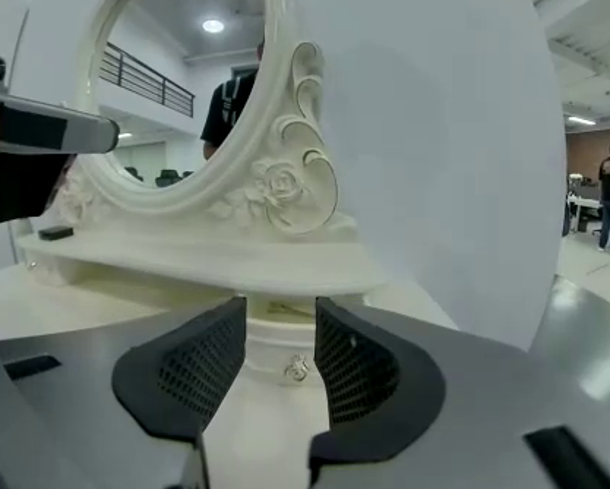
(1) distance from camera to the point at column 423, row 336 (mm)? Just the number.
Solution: 81
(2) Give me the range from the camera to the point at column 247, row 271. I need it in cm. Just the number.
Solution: 25.9
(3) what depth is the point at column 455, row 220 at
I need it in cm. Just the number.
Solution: 35.8
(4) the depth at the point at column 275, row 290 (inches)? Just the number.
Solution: 9.1
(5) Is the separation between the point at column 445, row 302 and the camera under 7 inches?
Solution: no
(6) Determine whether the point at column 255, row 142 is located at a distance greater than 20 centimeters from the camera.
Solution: yes
